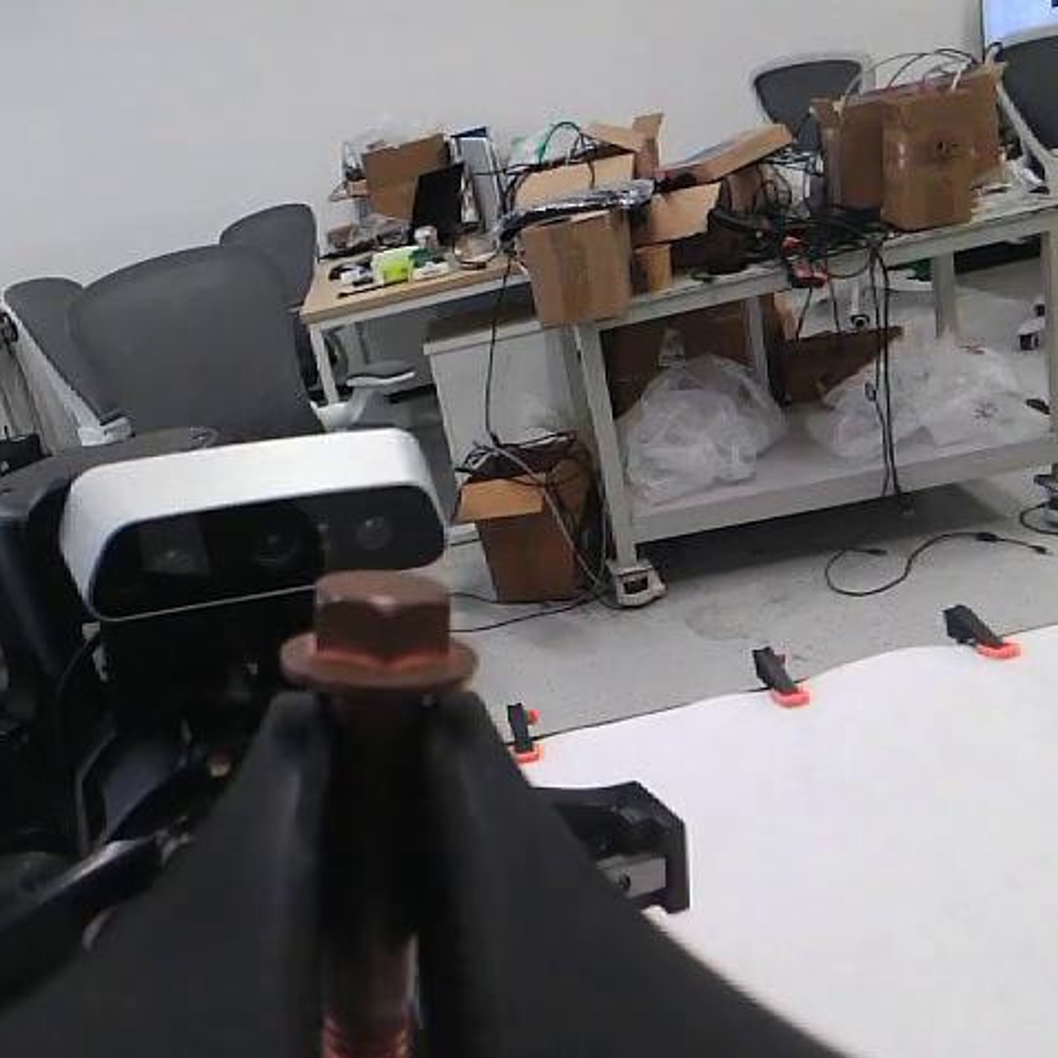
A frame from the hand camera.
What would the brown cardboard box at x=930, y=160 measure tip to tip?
Around 10.0 inches
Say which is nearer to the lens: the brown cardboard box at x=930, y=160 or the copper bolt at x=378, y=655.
The copper bolt
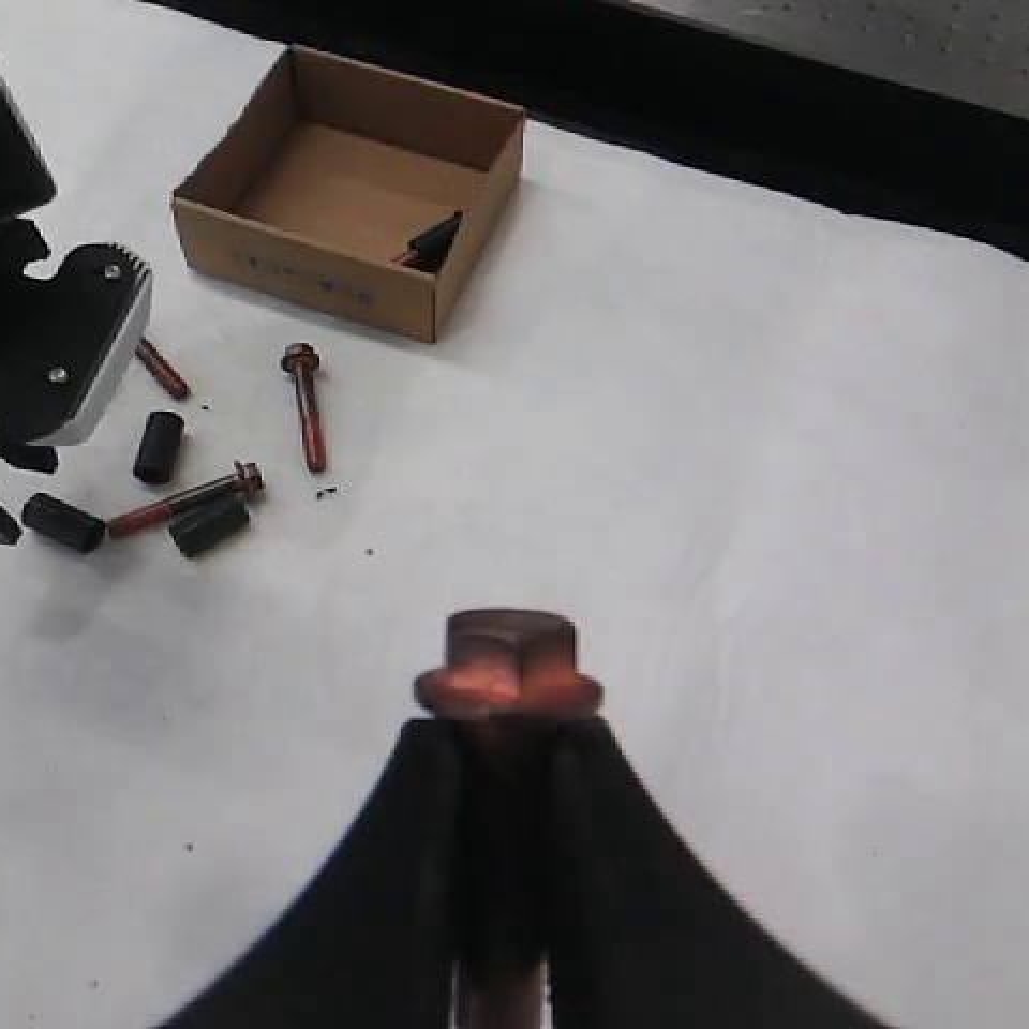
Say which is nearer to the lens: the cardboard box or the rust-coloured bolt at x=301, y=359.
The rust-coloured bolt
